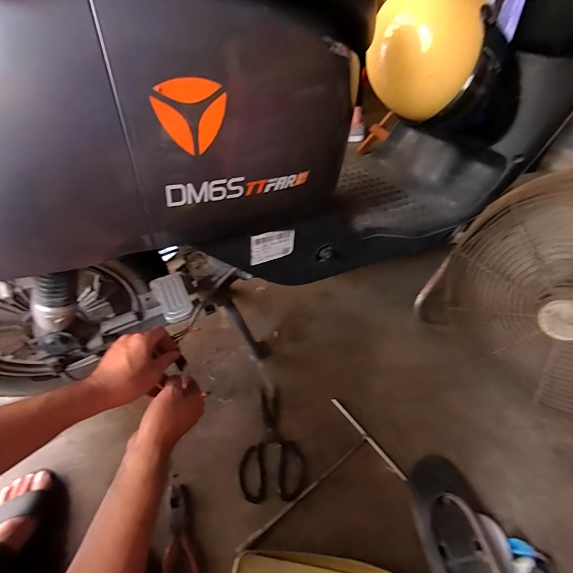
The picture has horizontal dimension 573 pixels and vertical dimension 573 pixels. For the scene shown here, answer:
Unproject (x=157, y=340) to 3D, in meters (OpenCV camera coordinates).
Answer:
(-0.181, 0.076, 0.462)

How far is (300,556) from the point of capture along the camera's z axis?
1.764 feet

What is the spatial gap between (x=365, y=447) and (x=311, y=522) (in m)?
0.166

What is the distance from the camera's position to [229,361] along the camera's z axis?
0.795m

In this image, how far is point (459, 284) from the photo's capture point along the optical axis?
691 mm

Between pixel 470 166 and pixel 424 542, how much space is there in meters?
0.786

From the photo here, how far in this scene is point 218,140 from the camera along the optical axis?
0.565 metres

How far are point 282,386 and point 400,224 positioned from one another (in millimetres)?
447

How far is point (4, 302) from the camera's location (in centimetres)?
49.4

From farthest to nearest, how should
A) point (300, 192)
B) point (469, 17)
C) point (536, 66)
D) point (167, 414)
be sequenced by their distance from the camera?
point (536, 66)
point (469, 17)
point (300, 192)
point (167, 414)

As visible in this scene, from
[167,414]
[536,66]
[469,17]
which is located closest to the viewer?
[167,414]

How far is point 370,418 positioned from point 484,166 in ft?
2.124

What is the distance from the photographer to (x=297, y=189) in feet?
1.582

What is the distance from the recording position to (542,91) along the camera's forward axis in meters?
0.676

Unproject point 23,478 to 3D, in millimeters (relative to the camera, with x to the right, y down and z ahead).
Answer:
(-475, 347, 595)

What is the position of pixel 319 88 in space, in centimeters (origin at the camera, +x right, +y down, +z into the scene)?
(5.5, -33.1, 55.1)

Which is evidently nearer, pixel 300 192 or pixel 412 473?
pixel 300 192

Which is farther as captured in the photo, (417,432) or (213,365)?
(213,365)

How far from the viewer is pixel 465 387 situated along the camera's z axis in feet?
2.398

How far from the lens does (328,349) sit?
826mm

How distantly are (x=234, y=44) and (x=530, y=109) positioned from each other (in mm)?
629

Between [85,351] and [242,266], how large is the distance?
28.2 cm

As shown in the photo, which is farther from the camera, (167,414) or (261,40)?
(261,40)
